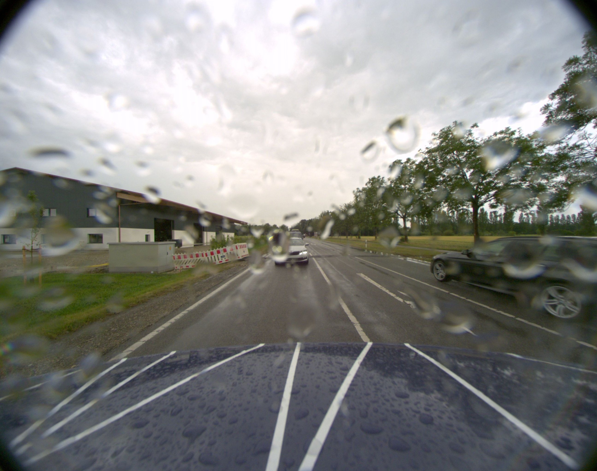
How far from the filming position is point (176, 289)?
7.10 meters

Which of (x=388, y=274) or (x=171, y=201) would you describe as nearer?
(x=388, y=274)

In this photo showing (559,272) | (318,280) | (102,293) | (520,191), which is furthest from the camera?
(520,191)

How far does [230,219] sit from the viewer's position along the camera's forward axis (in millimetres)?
62444

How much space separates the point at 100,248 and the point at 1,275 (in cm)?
1808

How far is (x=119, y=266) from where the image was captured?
1352cm

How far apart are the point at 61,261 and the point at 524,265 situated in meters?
28.3

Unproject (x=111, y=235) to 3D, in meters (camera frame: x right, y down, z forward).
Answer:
(-24.75, -0.36, 27.61)

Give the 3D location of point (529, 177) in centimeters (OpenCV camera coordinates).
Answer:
(1750, -459, 1593)

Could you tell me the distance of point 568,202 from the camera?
13284 mm

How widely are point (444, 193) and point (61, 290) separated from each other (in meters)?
27.3

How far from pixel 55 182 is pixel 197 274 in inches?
1284

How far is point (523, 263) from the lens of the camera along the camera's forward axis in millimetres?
4195

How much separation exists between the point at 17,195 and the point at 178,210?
19.6 m

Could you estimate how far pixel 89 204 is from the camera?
27.5 metres

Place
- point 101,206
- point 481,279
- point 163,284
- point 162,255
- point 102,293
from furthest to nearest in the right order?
point 101,206
point 162,255
point 163,284
point 102,293
point 481,279

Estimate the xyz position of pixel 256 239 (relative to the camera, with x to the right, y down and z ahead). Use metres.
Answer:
(-7.90, 0.40, 38.24)

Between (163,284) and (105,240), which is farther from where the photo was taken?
(105,240)

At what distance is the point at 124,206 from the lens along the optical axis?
29.0m

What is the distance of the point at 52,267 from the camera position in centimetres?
1492

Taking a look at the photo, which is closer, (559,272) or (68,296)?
(559,272)

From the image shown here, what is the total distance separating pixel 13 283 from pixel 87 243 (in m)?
23.5

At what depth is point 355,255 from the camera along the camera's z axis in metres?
16.4
